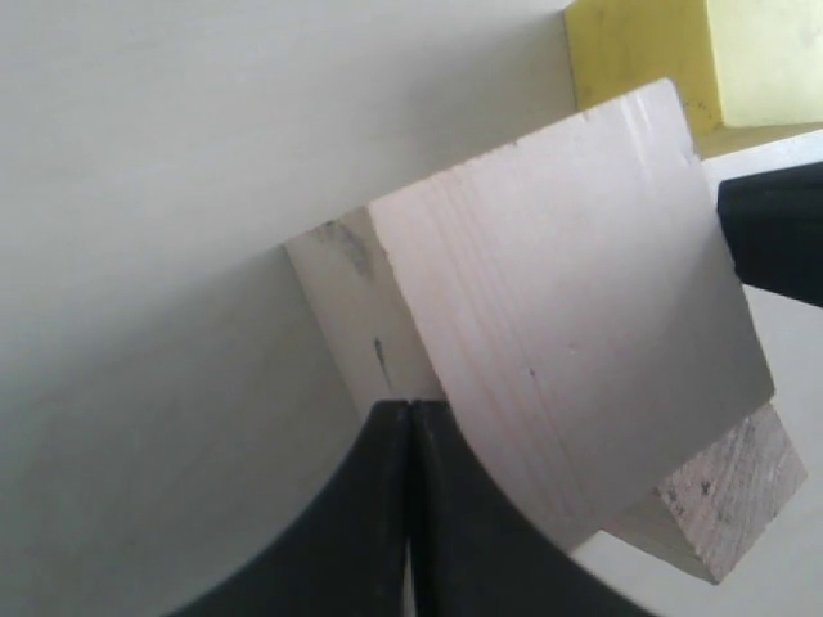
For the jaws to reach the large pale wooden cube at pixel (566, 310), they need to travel 0.031 metres to the right, 0.020 metres up and 0.019 metres forward.
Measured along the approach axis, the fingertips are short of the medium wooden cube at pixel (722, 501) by 0.048 metres.
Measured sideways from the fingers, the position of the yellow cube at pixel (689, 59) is 0.079 metres to the right.
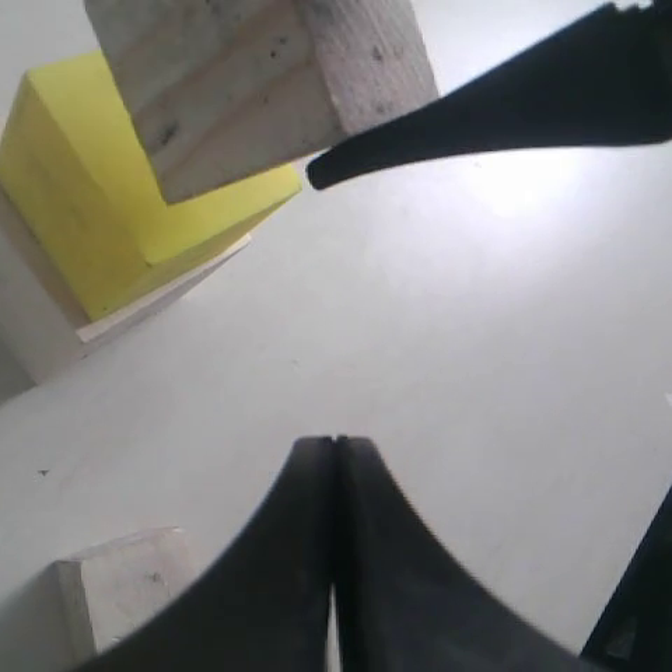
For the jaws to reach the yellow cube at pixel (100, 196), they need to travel 0.063 metres to the left, 0.034 metres up and 0.081 metres forward.
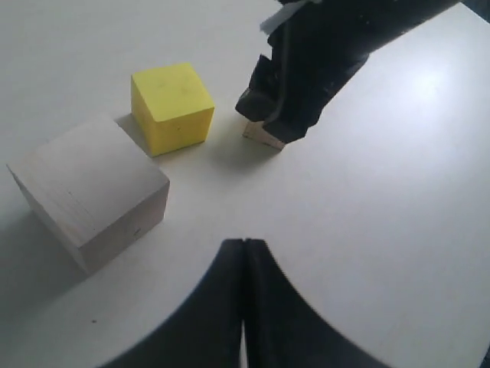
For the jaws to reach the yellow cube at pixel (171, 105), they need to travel 0.068 metres to the left, 0.003 metres up and 0.242 metres forward.
